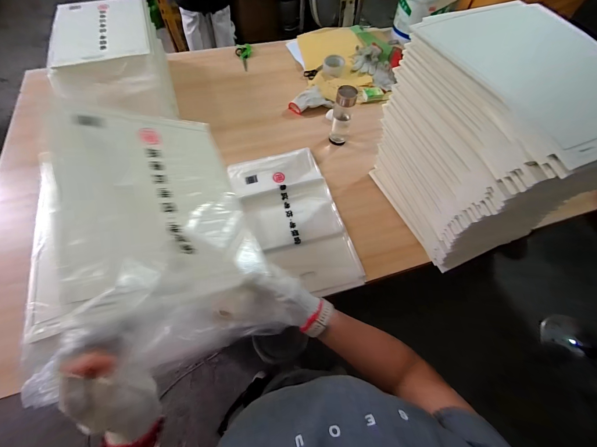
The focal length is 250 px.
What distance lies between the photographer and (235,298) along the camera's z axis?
36.5 centimetres

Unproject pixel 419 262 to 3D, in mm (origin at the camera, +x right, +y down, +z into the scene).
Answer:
(329, 107, 691)

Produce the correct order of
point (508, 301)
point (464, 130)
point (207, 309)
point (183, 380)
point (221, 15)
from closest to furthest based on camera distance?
1. point (207, 309)
2. point (464, 130)
3. point (183, 380)
4. point (508, 301)
5. point (221, 15)

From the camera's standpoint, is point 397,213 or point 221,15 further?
point 221,15

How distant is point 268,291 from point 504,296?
1468mm

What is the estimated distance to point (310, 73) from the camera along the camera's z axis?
1073 millimetres

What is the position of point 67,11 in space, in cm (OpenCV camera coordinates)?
(-76.6, -70.5, 84.5)

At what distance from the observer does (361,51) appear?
1.099 m

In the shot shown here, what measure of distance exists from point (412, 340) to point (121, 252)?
104.0cm

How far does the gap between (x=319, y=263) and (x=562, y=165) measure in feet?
1.598

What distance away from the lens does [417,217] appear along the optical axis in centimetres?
69.5

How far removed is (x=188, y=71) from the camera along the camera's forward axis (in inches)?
40.72

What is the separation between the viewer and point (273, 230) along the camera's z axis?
0.716 m

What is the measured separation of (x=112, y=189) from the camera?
1.229 feet

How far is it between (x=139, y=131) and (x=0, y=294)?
66.7 centimetres

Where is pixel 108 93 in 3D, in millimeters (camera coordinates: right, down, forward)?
(-554, -380, 742)

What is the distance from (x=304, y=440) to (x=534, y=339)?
5.094 feet

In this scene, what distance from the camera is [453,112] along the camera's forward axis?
47.2cm

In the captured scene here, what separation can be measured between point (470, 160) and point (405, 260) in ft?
1.098

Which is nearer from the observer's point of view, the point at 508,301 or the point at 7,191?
the point at 7,191

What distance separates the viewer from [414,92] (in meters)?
0.556

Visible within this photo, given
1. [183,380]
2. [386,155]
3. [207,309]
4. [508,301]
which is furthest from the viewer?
[508,301]

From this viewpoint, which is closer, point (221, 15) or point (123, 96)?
point (123, 96)
